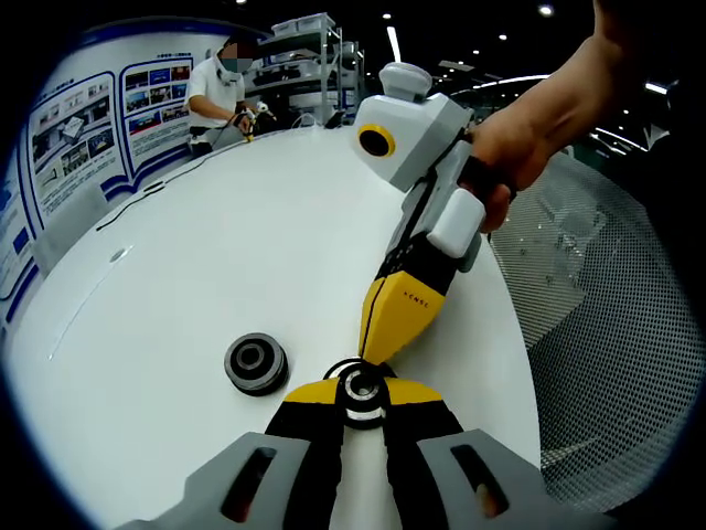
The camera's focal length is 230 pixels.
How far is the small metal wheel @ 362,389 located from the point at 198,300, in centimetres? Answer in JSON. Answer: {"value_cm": 17.6}
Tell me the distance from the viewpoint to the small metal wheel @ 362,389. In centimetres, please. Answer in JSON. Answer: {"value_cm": 12.9}
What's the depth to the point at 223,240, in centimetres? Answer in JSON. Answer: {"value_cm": 27.3}
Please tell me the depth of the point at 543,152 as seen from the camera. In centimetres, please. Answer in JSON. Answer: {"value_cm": 12.6}
